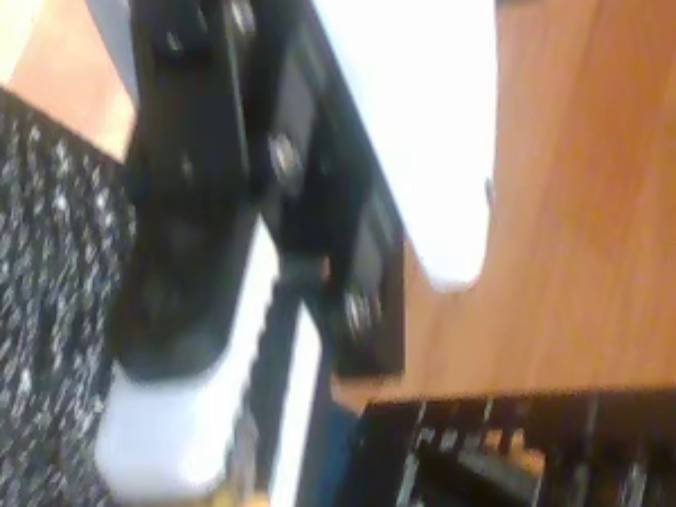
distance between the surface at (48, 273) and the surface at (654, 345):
206 cm
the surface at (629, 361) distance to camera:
246 cm
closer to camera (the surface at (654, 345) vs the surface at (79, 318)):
the surface at (79, 318)
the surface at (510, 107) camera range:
230 cm
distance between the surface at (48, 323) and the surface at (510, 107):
180 cm
